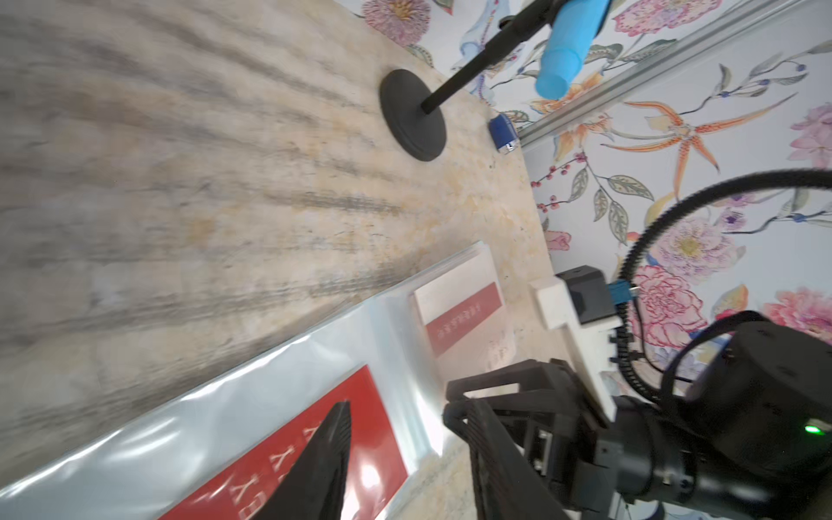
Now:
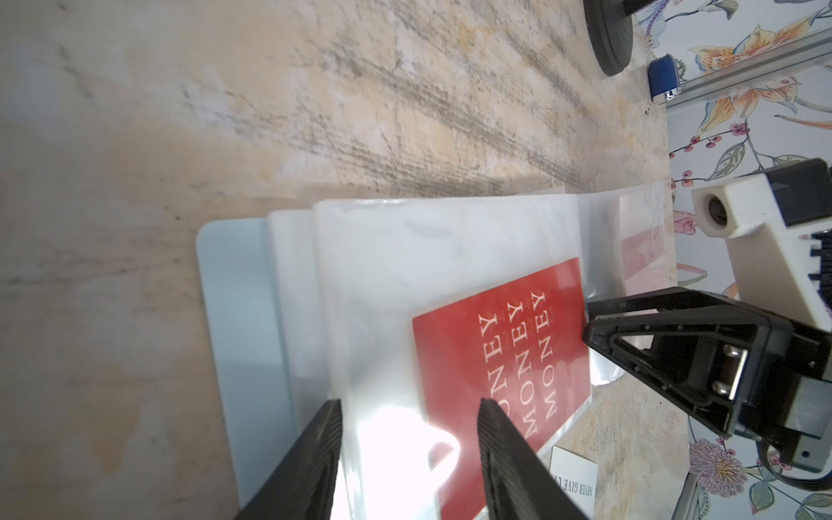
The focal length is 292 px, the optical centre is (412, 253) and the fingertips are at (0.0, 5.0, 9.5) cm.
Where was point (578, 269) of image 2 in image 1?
[370, 372]
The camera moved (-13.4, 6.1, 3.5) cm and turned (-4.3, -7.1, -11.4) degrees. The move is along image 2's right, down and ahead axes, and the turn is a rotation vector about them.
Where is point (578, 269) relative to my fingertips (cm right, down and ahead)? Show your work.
Match in image 1: (370, 372)
Lens distortion: small
With the camera's turn undone = (370, 372) rotated by (4.3, 7.1, 11.4) degrees = (387, 339)
Disparity in x = 387 − 578 = -191 px
Pixels from centre = 387 − 412 = -25 px
Depth = (focal length × move right − pixels from centre × move ahead) ÷ disparity = (292 × (-13.4) − (-25) × 3.5) ÷ (-191) = (-3912.8 − (-87.5)) ÷ (-191) = -3825.3 ÷ (-191) = 20.0 cm
Right of the camera = (x − centre x) × depth ÷ focal length = (578 − 412) × 20.0 ÷ 292 = 11.4 cm
Down from the camera = (y − centre y) × depth ÷ focal length = (269 − 253) × 20.0 ÷ 292 = 1.1 cm
Offset = (right, down, depth) − fingertips = (11.4, 1.1, 20.0) − (0.0, 5.0, 9.5) = (11.4, -3.9, 10.5) cm
Between the fingers? no
